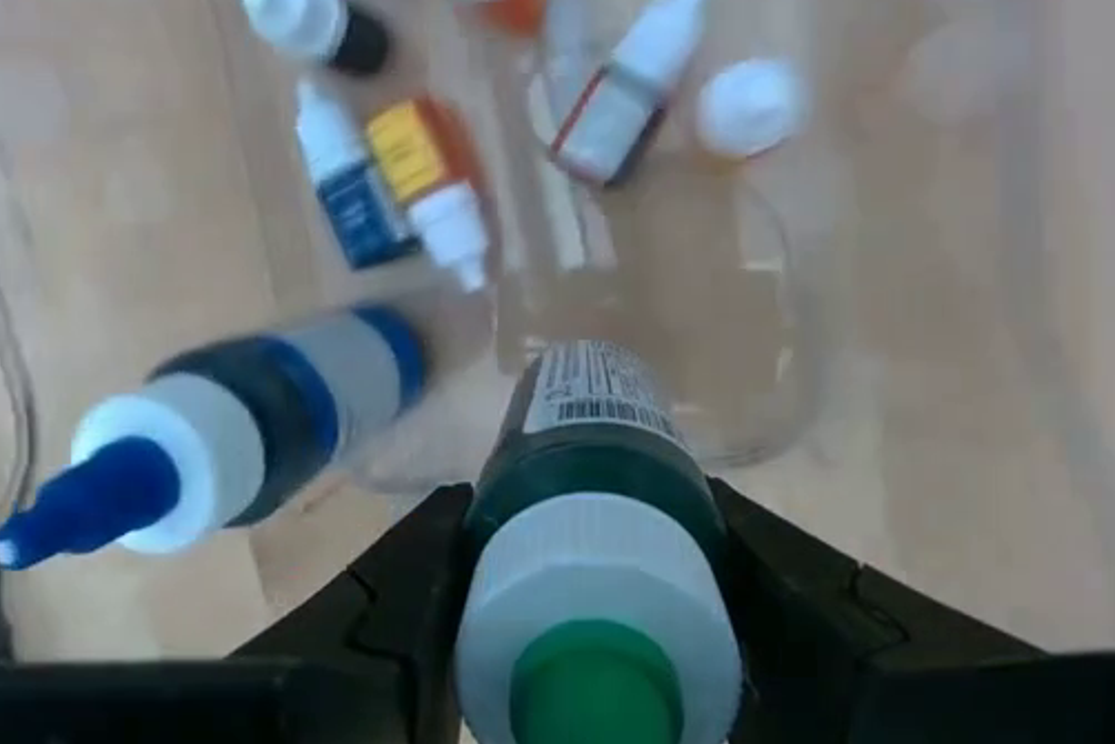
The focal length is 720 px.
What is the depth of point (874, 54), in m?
0.162
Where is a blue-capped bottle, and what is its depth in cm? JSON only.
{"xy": [198, 447], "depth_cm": 11.6}
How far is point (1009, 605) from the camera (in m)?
0.180
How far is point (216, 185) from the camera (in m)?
0.203
